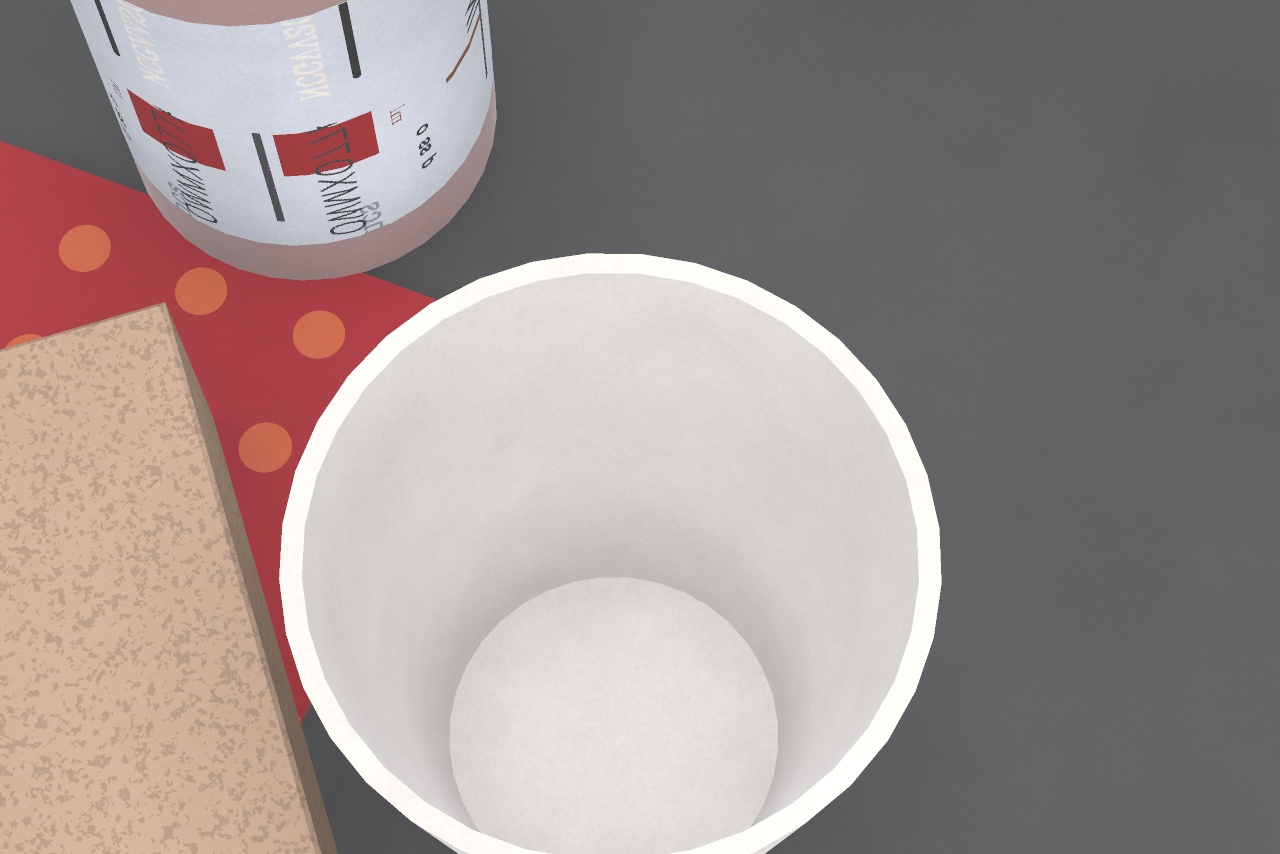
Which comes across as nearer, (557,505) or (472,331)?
(472,331)

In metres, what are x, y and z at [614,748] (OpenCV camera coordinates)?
(-0.004, 0.054, 0.426)

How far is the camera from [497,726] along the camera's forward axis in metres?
0.427

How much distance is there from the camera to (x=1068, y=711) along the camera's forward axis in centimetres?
43.3

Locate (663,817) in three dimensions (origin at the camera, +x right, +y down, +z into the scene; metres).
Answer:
(0.004, 0.065, 0.422)

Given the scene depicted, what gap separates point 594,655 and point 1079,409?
0.323 ft

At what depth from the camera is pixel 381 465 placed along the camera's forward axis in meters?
0.361

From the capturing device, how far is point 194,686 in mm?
378

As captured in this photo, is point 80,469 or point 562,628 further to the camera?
point 562,628

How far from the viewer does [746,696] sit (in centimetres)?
43.0

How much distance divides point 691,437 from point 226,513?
0.073m

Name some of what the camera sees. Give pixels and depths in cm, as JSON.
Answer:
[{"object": "cup", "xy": [610, 563], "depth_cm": 43.2}]

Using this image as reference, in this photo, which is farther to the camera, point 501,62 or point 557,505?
point 501,62

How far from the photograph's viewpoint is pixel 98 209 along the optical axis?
18.25 inches

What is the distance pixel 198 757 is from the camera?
374 millimetres

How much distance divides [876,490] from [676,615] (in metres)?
0.090

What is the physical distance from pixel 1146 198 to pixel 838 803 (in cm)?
12.8

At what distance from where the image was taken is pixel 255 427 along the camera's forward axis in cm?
44.8
